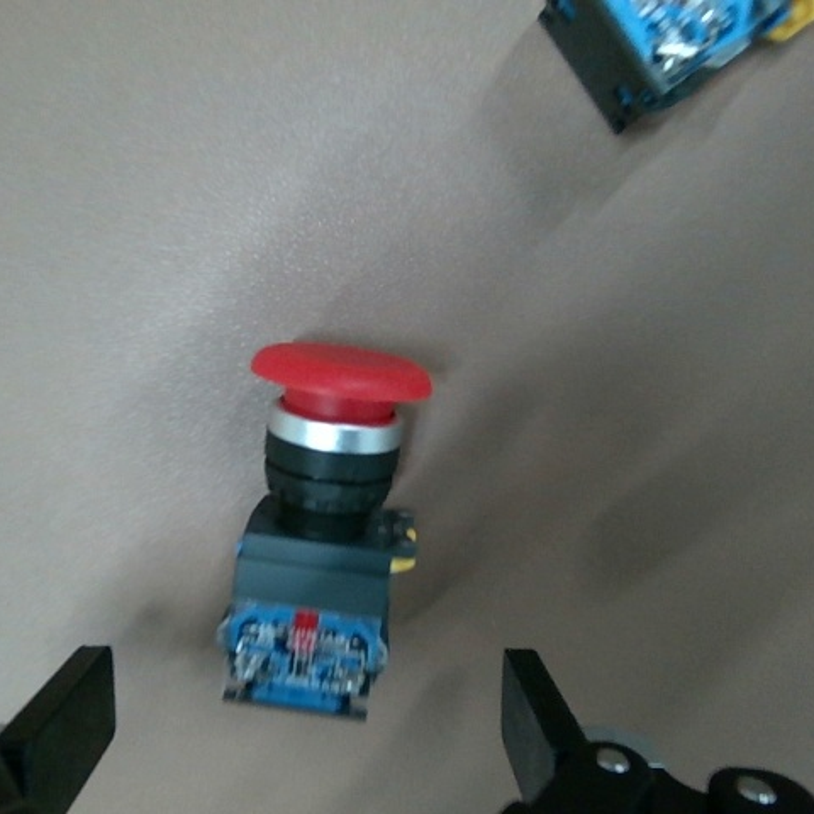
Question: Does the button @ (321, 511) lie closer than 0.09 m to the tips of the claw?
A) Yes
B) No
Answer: A

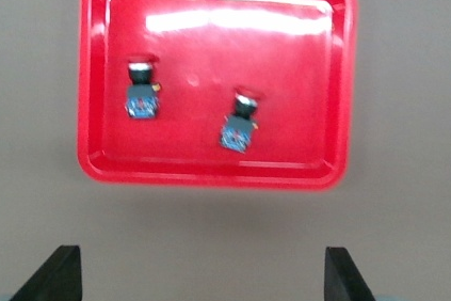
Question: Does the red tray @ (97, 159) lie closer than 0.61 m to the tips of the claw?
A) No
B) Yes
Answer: B

